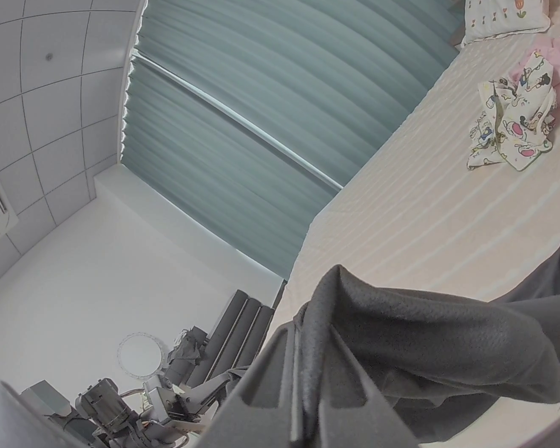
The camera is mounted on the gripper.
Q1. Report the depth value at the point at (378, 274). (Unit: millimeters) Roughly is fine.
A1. roughly 585 mm

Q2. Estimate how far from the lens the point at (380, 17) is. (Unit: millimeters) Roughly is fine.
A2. roughly 1007 mm

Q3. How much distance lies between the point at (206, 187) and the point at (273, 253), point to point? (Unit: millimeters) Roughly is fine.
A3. roughly 1118 mm

